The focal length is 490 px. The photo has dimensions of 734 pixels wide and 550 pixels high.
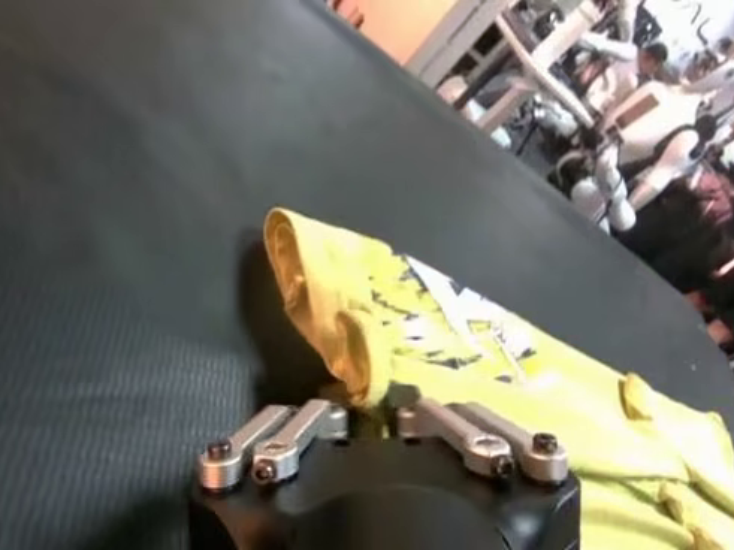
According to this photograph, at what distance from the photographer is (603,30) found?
2.735 meters

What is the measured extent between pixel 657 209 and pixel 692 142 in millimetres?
1353

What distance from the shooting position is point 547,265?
53.3 centimetres

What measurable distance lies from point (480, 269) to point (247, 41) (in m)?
0.254

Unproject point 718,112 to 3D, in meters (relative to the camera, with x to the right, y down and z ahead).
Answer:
(1.742, -0.804, 2.489)

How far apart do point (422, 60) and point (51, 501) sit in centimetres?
125.1

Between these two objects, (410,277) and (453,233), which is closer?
(410,277)

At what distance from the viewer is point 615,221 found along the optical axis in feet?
6.799

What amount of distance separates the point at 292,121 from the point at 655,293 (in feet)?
2.348

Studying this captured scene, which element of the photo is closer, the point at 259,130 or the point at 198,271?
the point at 198,271

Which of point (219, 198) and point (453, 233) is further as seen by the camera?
point (453, 233)

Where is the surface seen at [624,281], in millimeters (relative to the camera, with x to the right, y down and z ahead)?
(365, 10, 709)

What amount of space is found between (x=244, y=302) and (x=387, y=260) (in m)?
0.089

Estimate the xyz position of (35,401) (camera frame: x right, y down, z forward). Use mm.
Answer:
(-102, 39, 145)

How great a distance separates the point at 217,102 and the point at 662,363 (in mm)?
605

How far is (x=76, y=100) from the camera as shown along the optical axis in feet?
0.723

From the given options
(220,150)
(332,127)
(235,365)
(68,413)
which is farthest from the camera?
(332,127)

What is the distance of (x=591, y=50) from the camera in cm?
264.8

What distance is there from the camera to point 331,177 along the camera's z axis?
335 millimetres

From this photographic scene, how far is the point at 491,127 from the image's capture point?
1.681m

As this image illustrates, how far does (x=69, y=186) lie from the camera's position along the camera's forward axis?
0.636 feet

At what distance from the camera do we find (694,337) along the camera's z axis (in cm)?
83.2

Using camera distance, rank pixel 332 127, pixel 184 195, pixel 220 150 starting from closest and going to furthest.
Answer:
pixel 184 195 < pixel 220 150 < pixel 332 127
